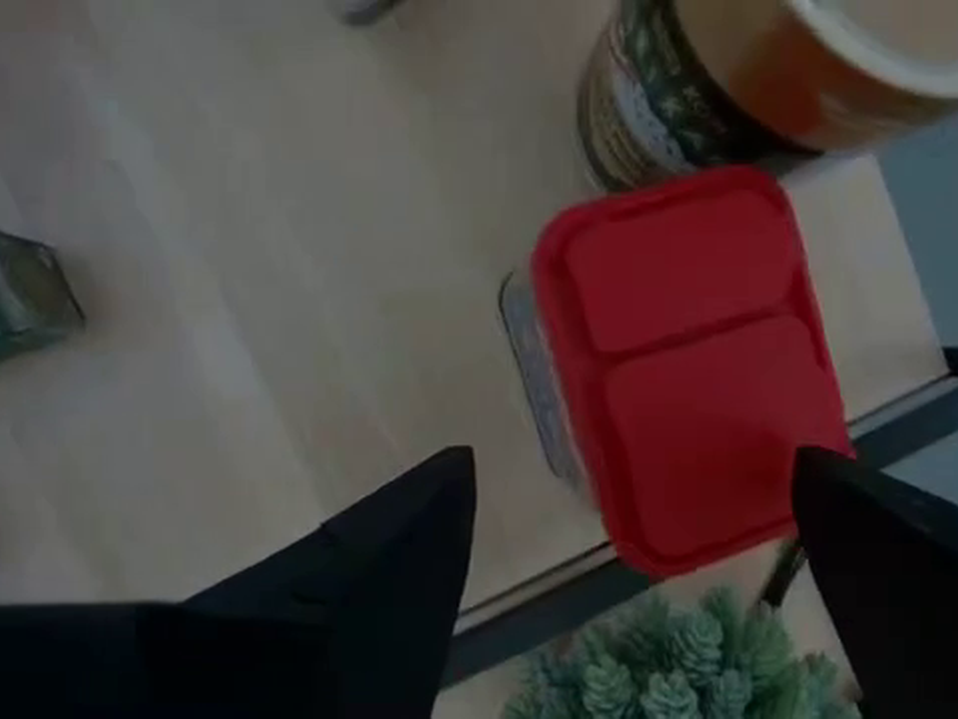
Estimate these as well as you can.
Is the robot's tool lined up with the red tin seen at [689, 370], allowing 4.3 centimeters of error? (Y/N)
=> Y.
